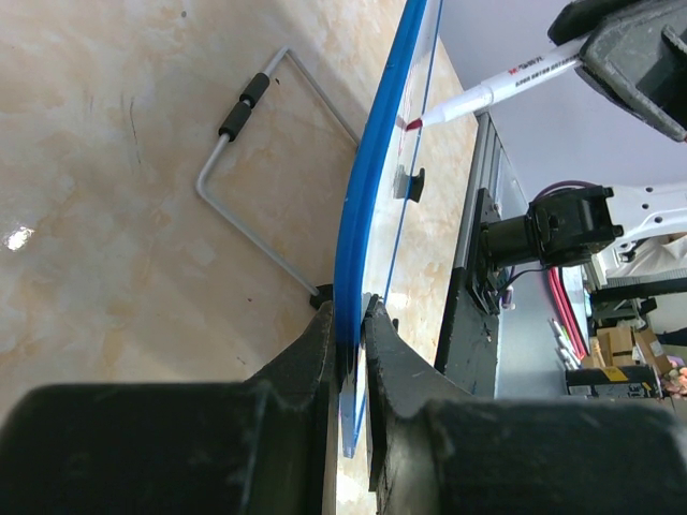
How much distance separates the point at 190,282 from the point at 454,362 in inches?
11.81

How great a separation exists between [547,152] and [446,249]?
43.6 centimetres

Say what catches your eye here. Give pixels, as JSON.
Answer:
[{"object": "wire stand", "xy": [245, 105]}]

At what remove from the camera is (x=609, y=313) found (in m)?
4.269

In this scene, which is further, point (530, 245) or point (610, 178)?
point (610, 178)

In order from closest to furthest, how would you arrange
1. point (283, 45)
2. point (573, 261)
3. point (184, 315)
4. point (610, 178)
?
point (184, 315), point (283, 45), point (573, 261), point (610, 178)

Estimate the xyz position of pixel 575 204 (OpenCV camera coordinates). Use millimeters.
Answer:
(256, -61, 469)

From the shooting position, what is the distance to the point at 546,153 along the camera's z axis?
0.775 metres

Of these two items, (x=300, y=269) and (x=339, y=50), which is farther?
(x=339, y=50)

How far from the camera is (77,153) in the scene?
173mm

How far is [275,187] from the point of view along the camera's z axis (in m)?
0.266

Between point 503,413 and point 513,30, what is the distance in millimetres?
756

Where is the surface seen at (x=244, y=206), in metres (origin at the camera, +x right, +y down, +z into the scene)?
(-0.060, -0.030, 0.241)

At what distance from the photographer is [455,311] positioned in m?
0.449

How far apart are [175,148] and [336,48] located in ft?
0.702

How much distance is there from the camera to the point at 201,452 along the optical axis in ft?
0.103

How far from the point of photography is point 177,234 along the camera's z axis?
203 mm

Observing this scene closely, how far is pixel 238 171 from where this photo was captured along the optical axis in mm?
244
